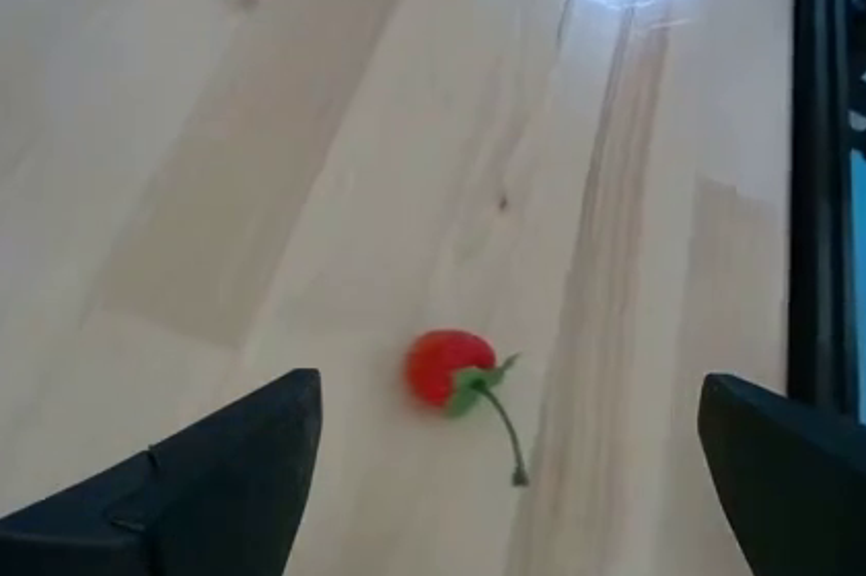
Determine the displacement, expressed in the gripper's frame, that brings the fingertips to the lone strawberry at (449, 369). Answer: Left 0.9 centimetres, down 3.6 centimetres, forward 8.1 centimetres
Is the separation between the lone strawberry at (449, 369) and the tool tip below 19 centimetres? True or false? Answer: True
